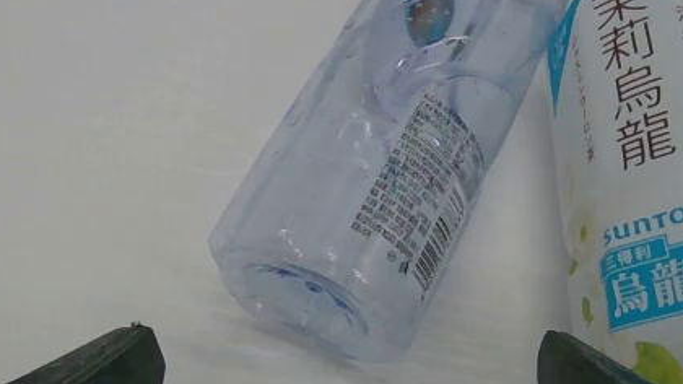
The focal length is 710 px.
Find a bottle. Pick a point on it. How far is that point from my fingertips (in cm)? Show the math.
Where the fingertips would meet: pixel (346, 342), depth ≈ 14.9 cm
Bottle: pixel (337, 231), depth ≈ 15.3 cm
Ahead = object depth - fingertip depth = 15.3 - 14.9 = 0.4 cm
Right of the fingertips ≈ -0.2 cm
Down from the fingertips ≈ -2.3 cm
Straight-line distance = √(ahead² + right² + down²) = √(0.4² + (-0.2)² + (-2.3)²) = 2.3 cm
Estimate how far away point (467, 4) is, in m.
0.19
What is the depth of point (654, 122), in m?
0.16
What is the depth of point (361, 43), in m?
0.18
